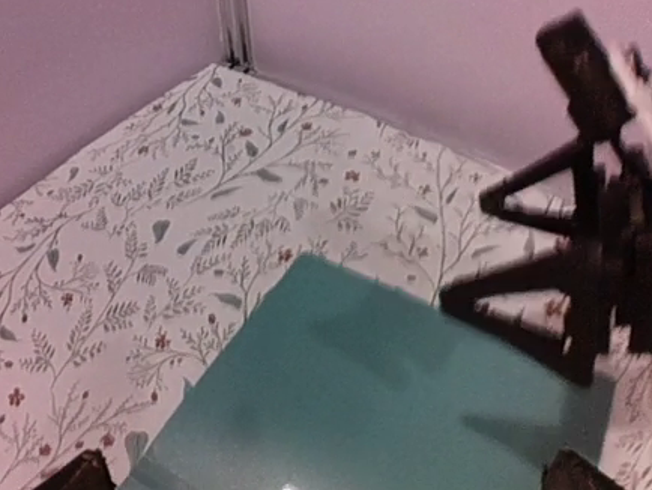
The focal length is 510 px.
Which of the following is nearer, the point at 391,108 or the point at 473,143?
the point at 473,143

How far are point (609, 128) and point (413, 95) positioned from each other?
0.479m

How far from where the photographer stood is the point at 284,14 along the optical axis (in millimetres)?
677

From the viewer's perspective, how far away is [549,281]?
188 millimetres

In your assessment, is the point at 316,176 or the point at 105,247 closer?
the point at 105,247

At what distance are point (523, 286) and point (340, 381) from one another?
0.222 meters

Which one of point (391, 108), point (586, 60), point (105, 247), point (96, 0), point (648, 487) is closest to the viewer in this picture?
point (586, 60)

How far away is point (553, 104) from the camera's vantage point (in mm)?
524

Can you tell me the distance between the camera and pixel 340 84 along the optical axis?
2.305ft

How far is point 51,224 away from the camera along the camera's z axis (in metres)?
0.507

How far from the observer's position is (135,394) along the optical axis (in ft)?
1.251

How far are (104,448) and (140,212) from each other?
25.5 centimetres

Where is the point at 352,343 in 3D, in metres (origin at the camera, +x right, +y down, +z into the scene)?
(0.021, 0.080, 0.412)

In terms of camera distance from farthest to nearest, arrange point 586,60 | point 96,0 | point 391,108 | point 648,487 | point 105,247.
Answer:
point 391,108 → point 96,0 → point 105,247 → point 648,487 → point 586,60

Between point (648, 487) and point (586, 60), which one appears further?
point (648, 487)

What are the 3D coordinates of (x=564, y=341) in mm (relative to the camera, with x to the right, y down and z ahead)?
(103, 43, 203)

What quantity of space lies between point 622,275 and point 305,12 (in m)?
0.600

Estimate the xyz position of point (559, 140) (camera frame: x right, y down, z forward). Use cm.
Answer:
(27.1, -11.9, 54.3)

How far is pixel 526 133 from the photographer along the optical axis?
56.9 cm

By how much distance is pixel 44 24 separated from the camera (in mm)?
480

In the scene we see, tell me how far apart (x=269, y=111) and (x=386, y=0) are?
203 mm

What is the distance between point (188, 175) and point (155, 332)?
20.2 centimetres

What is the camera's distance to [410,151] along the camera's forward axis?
0.572 meters
